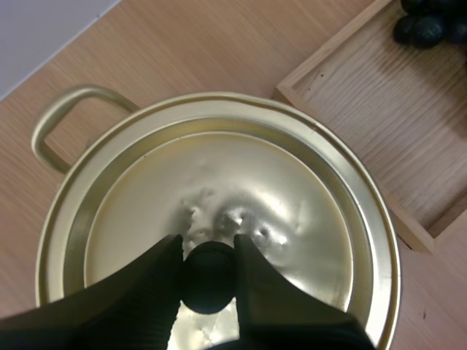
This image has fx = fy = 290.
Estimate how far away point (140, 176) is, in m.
0.147
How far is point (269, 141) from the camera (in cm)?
14.6
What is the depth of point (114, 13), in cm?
23.6
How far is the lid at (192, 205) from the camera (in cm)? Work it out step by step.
True span ≈ 16.4 cm
Opposite edges: (60, 189), (392, 231)
Span in pixels = √((392 − 60)² + (231 − 189)²) = 335 px
Distance from the camera = focal length × true span / span in pixels = 290 × 16.4 / 335 = 14.2 cm
